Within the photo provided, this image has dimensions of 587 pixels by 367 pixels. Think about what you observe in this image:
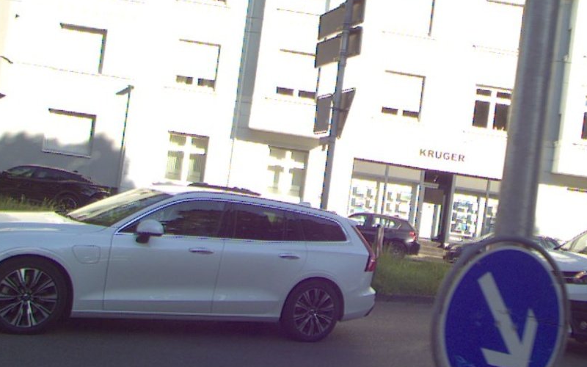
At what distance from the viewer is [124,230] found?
6879 mm

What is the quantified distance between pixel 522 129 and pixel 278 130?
9404mm

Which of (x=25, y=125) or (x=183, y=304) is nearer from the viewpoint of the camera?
(x=183, y=304)

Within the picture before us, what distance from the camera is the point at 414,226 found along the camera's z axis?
2759cm

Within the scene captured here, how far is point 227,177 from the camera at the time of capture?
27563 millimetres

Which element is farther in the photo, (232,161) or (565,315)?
(232,161)

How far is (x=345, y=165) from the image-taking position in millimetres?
27467

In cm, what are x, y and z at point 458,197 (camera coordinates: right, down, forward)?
(648, 53, 2783)

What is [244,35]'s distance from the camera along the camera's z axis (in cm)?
2775

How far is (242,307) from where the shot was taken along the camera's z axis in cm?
736

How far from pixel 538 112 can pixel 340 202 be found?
8.36 m

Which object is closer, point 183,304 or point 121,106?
point 183,304

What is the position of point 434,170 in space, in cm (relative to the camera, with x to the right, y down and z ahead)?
(557, -47, 2800)

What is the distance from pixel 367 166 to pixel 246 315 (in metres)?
20.6

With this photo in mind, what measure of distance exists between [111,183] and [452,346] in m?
21.0

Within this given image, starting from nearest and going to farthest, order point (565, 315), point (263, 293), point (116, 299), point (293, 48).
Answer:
point (565, 315), point (116, 299), point (263, 293), point (293, 48)

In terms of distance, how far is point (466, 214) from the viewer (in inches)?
1089

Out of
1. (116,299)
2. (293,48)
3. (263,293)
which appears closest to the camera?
(116,299)

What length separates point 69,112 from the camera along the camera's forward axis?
91.4 ft

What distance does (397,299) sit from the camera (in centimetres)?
1206

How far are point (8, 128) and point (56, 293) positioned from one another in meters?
23.1

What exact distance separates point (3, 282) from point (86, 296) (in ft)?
2.30

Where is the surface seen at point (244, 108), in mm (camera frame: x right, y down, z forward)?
(-1778, -2685, 27647)
